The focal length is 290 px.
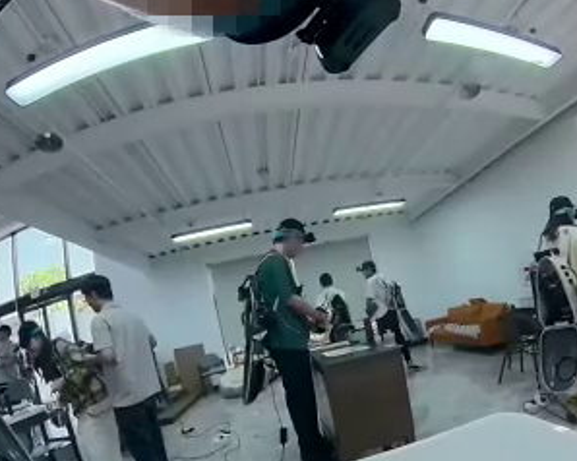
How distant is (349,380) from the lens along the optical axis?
141.8 centimetres

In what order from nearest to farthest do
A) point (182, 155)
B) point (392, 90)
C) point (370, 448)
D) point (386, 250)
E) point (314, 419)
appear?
1. point (370, 448)
2. point (314, 419)
3. point (392, 90)
4. point (182, 155)
5. point (386, 250)

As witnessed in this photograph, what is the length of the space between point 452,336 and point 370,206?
252.1cm

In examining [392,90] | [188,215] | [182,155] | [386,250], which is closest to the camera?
[392,90]

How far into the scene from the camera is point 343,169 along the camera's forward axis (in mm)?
4155

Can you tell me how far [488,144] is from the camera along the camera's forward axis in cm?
369.8

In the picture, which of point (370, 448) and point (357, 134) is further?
point (357, 134)

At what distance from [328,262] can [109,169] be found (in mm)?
3436

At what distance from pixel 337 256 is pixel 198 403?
133.28 inches

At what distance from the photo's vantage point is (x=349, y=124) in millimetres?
3207

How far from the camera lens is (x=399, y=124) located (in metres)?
3.274

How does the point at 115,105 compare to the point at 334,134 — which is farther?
the point at 334,134

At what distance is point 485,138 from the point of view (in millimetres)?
3604

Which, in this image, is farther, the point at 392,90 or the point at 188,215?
the point at 188,215

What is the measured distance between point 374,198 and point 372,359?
3.560 meters

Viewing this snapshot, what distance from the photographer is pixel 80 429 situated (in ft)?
5.420

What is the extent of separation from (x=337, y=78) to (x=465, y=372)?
3.385 metres

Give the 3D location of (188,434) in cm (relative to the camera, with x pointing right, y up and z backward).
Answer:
(-121.7, -221.4, -268.8)

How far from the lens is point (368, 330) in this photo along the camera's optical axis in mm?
1838

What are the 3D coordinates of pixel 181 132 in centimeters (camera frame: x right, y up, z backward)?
(-99.8, 94.5, -280.7)

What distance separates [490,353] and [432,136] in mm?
3032

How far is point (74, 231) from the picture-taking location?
11.758ft

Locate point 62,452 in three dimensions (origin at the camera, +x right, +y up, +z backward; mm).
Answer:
(-2370, -1955, -1975)
